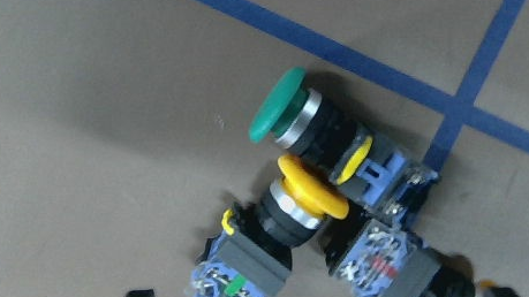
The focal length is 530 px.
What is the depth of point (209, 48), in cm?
24.7
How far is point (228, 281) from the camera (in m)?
0.234
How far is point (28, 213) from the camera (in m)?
0.255
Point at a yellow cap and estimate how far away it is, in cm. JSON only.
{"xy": [312, 193], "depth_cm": 22.2}
